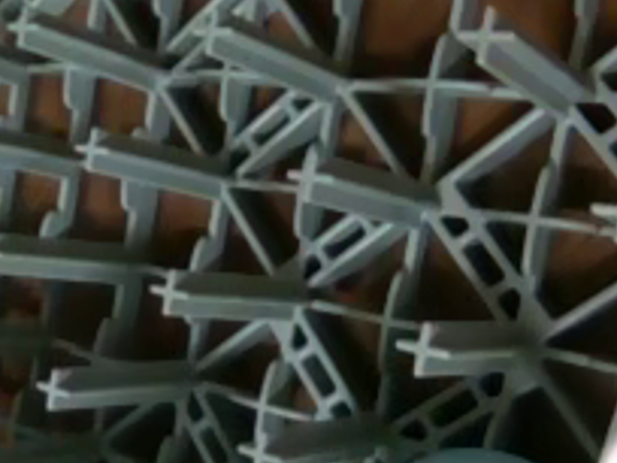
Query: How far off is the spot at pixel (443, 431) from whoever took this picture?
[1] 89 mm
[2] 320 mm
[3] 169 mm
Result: [2]
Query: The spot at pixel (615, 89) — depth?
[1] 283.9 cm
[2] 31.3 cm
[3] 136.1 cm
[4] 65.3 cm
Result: [2]
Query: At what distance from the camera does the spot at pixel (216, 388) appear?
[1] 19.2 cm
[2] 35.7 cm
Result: [2]
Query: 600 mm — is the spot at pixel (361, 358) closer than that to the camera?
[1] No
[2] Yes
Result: [2]
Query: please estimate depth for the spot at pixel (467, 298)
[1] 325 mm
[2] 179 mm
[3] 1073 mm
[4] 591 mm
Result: [1]
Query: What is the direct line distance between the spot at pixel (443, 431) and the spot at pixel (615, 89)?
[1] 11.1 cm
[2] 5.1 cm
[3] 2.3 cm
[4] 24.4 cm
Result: [1]
